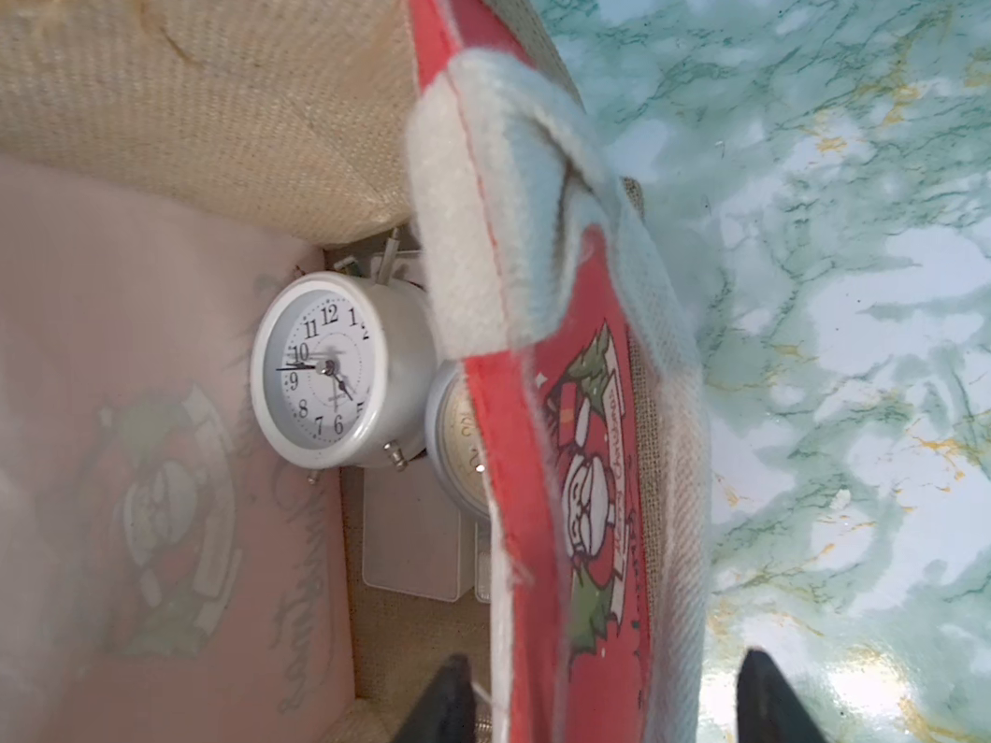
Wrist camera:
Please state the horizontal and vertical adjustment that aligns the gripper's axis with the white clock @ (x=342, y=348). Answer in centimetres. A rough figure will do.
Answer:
left: 11 centimetres; down: 4 centimetres
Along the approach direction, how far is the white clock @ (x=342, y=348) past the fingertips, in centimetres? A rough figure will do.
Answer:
about 18 centimetres
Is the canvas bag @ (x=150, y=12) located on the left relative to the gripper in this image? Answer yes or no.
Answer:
yes
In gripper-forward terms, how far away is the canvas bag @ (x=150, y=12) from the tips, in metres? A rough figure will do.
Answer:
about 0.07 metres
